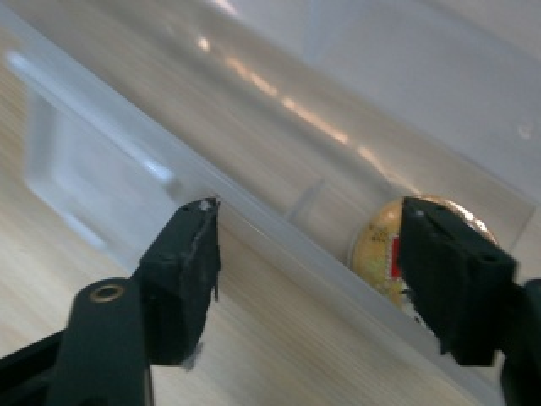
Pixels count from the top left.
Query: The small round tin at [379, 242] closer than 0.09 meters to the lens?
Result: No.
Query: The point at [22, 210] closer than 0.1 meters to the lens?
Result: No.
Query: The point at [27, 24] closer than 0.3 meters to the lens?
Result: Yes.
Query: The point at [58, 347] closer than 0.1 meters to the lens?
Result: Yes.
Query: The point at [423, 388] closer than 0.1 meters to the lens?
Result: No.
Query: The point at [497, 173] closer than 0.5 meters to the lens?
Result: Yes.
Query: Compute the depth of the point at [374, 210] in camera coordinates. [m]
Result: About 0.195 meters.
